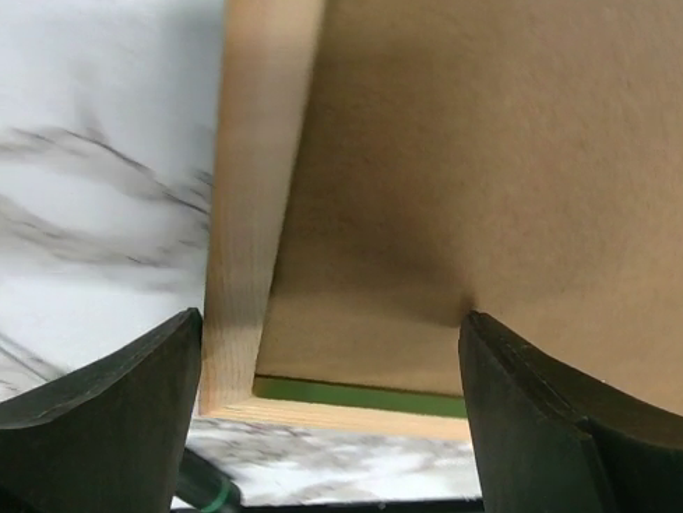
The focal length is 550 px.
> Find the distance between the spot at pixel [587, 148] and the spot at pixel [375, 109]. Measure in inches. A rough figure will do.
2 inches
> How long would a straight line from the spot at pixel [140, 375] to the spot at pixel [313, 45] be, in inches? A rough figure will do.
3 inches
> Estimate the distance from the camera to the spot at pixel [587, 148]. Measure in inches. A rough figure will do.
5 inches
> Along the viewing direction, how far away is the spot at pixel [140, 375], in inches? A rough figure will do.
4 inches
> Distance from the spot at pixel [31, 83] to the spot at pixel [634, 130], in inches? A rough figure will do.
5 inches
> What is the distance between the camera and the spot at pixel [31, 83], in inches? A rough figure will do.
5 inches
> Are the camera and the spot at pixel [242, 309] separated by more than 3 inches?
yes
